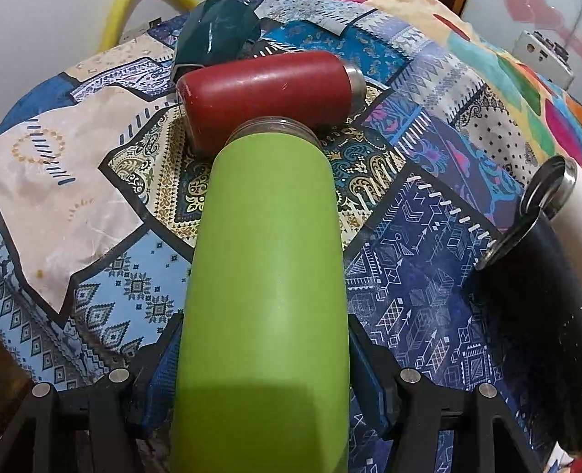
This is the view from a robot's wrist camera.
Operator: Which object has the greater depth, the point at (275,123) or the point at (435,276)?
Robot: The point at (435,276)
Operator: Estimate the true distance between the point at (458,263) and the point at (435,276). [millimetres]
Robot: 25 millimeters
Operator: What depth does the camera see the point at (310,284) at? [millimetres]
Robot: 90 millimeters
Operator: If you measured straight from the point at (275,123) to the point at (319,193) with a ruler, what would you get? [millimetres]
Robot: 45 millimeters
